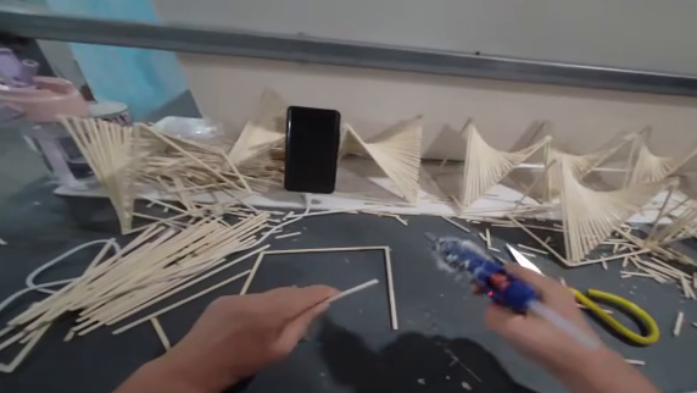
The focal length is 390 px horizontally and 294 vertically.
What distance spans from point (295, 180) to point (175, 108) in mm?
672

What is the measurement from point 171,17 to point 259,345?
0.56 m

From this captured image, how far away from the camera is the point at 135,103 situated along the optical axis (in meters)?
2.20

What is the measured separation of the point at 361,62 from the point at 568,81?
1.106ft

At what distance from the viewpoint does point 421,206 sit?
624 mm

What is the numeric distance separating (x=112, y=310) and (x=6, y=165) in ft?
7.06

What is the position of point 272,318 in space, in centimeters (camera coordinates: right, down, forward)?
(-5.6, 12.5, 29.9)

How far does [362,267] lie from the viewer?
1.593ft

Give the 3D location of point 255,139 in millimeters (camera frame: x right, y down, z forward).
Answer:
(-138, -116, 651)

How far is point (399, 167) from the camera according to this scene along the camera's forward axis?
2.025 ft

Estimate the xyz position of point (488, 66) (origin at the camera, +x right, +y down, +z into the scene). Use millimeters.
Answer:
(221, -266, 594)

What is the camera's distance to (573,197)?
49.9 centimetres

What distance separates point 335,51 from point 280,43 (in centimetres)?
7.6

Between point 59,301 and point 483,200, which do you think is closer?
point 59,301

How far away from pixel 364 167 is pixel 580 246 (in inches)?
16.48

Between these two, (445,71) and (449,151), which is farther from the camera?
(449,151)

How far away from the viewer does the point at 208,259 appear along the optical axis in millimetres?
498

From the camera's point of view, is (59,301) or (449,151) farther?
(449,151)

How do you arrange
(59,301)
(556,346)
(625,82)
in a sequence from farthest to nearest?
1. (625,82)
2. (59,301)
3. (556,346)

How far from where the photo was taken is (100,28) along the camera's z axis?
1.986 ft

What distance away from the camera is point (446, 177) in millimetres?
714

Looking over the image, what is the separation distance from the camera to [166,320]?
0.41 m

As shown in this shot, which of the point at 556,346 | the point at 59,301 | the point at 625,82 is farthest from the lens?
the point at 625,82
